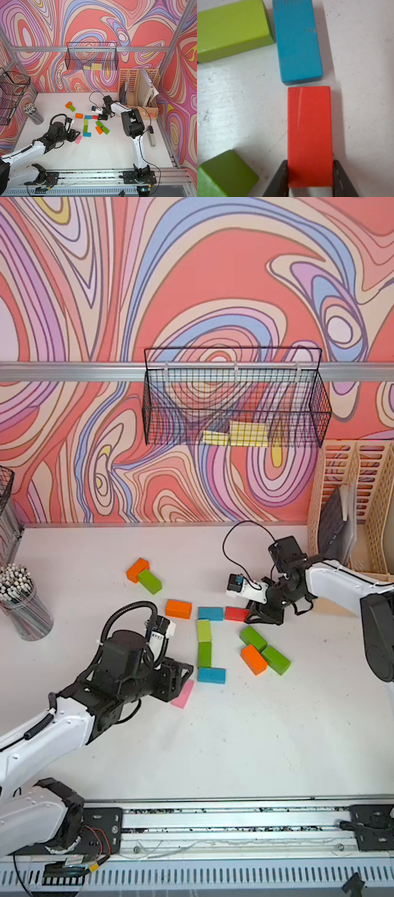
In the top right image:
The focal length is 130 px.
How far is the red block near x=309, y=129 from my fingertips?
29 millimeters
